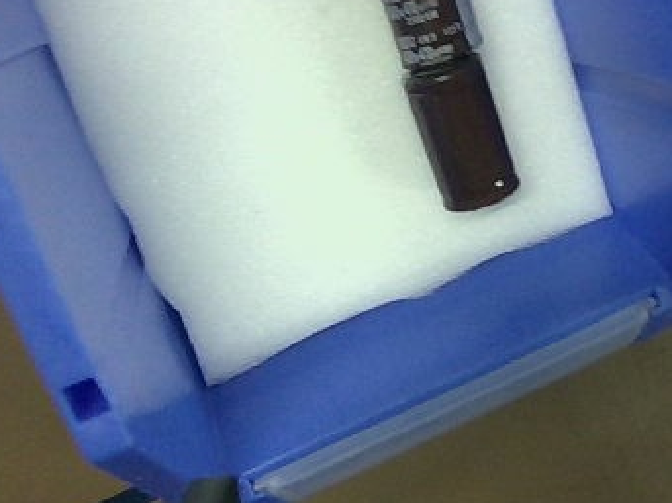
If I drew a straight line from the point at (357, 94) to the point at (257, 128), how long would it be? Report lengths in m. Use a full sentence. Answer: The estimated distance from the point at (257, 128) to the point at (357, 94) is 0.038m.
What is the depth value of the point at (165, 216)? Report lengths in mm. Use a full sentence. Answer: The z-distance from the camera to the point at (165, 216) is 329mm.
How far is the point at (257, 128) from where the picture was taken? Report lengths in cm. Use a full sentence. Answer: The camera sees the point at (257, 128) at a depth of 32.5cm.
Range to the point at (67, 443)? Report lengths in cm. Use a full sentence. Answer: Looking through the camera, the point at (67, 443) is about 38.1cm away.
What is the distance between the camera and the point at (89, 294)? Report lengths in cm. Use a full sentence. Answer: Relative to the camera, the point at (89, 294) sits at a depth of 24.3cm.
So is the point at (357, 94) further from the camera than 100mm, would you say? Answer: Yes.
